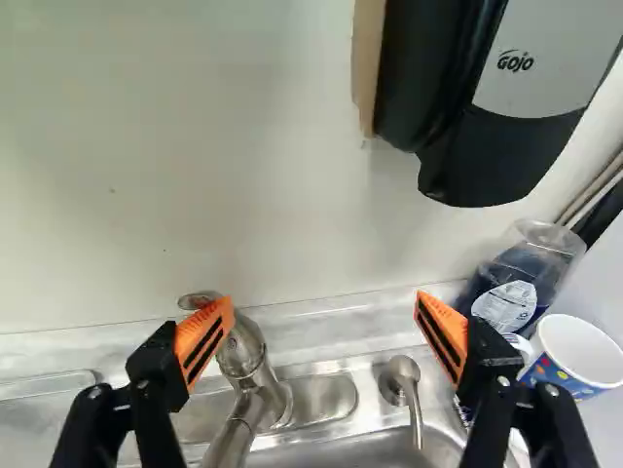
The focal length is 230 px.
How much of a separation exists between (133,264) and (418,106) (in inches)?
12.91

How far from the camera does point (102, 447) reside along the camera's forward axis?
0.295 ft

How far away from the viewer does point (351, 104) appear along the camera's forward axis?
0.20m

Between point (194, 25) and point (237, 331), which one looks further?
point (237, 331)

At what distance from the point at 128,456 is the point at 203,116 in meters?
0.43

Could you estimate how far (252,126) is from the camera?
198mm

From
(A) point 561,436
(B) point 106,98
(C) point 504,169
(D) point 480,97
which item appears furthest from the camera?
(B) point 106,98

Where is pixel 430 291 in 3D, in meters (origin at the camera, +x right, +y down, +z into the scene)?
(0.180, 0.077, 0.380)

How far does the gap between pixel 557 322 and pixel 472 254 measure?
4.83 inches

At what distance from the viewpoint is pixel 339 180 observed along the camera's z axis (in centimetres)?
24.3

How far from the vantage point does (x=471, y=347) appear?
11.4 centimetres

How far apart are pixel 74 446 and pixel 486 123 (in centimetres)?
23.5

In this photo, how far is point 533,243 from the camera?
258 mm

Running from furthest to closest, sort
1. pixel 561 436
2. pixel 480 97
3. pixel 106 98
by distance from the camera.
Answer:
pixel 106 98 > pixel 480 97 > pixel 561 436

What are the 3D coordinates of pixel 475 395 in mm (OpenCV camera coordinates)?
(74, 72, 110)

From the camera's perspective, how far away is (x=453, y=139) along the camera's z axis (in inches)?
5.39

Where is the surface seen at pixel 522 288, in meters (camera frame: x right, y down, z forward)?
(0.241, 0.053, 0.275)

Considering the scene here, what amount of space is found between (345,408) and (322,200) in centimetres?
29.6

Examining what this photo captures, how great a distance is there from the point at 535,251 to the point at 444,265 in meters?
0.11

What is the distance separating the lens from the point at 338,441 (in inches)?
12.29

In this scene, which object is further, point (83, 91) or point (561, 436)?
point (83, 91)

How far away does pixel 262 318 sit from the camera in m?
0.35

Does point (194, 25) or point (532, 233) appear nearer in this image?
point (194, 25)
